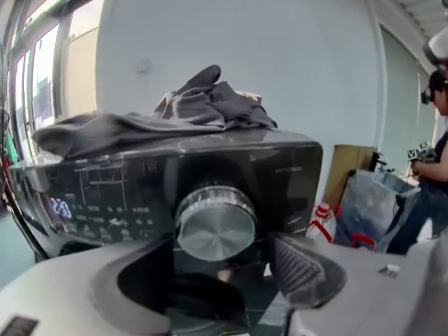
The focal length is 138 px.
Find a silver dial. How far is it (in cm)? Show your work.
Pixel: (215, 224)
Opposite edges: (175, 226), (256, 220)
Size in the image = √((256 − 175)² + (226 − 220)²) = 81 px
Real size ≈ 5.1 cm
Depth = focal length × real size ÷ size in the image = 138 × 5.1 ÷ 81 = 8.7 cm
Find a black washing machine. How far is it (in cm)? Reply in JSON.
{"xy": [116, 190], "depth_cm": 8.4}
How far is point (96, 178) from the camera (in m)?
0.079
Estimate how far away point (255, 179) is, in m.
0.095
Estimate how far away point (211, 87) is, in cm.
23.6
